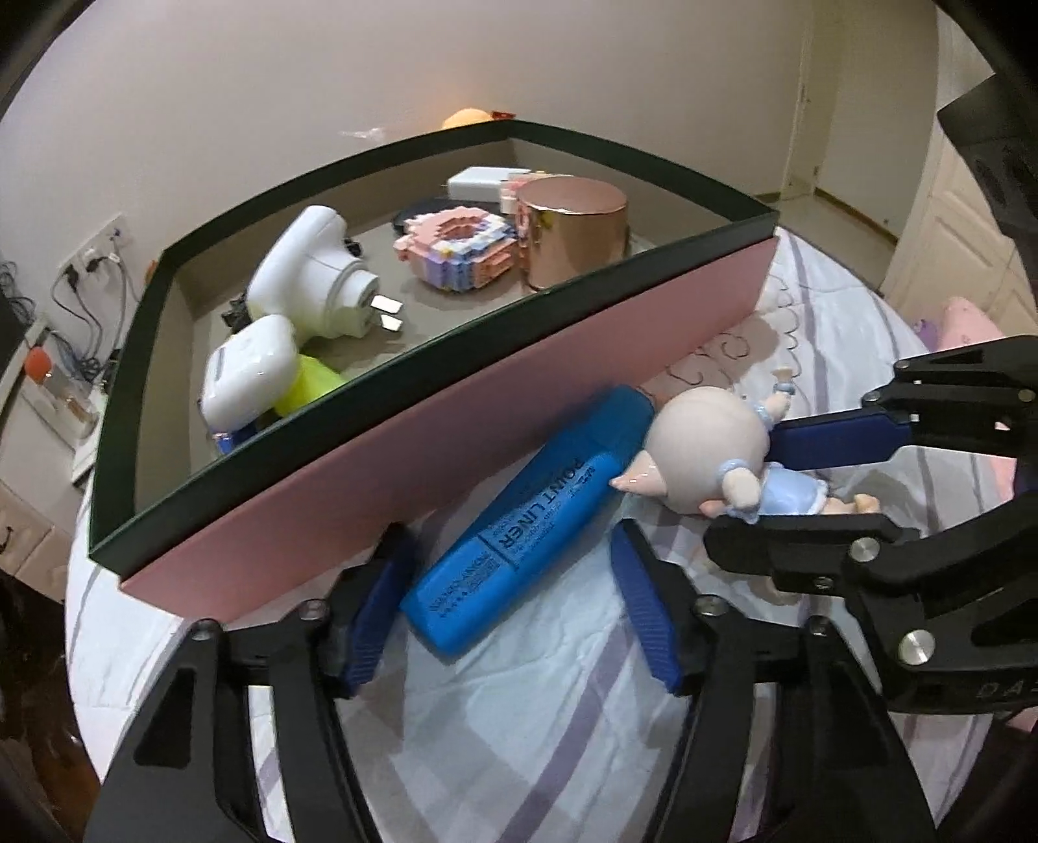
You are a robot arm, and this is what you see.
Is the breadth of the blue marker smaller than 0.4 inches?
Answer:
No.
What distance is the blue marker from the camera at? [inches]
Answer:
Approximately 4.3 inches.
